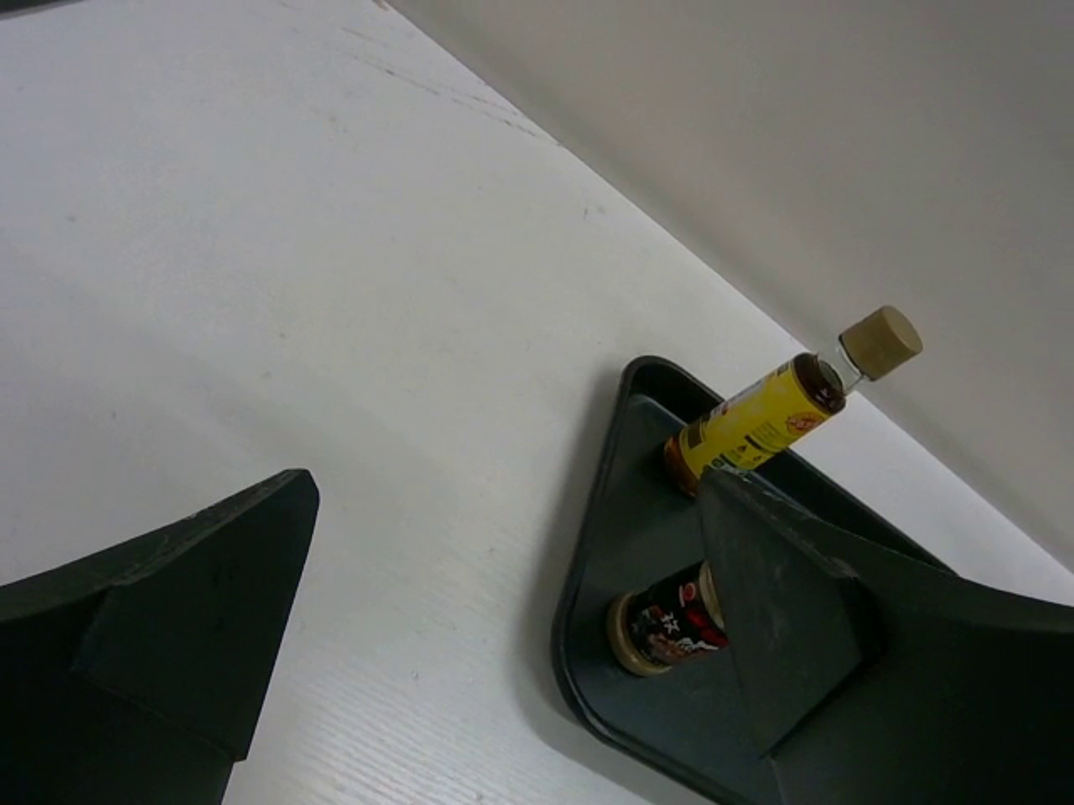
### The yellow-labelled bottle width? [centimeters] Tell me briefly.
My estimate is 3.6cm.

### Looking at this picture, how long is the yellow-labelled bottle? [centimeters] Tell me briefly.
That's around 15.1cm.

